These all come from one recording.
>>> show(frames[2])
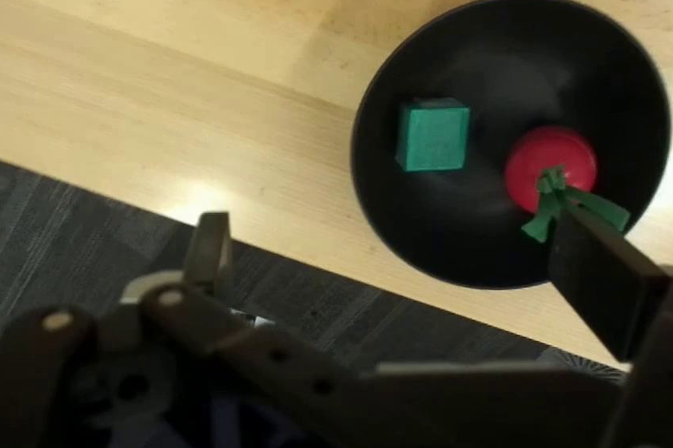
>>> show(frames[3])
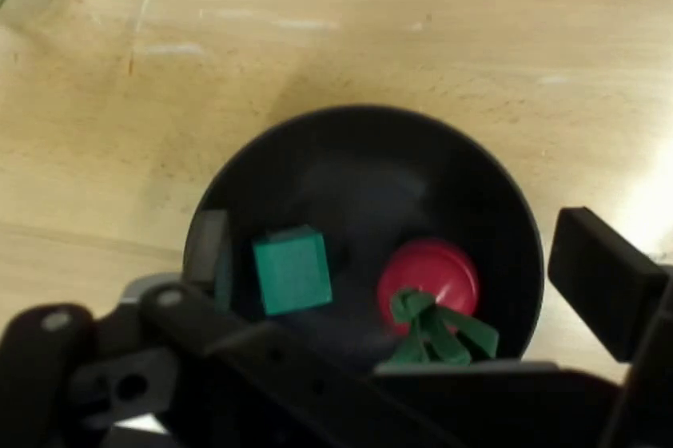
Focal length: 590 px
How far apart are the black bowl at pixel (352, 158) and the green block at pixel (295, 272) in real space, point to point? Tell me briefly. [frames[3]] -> It's about 7.1 cm.
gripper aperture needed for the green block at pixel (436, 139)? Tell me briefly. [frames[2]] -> About 4.3 cm.
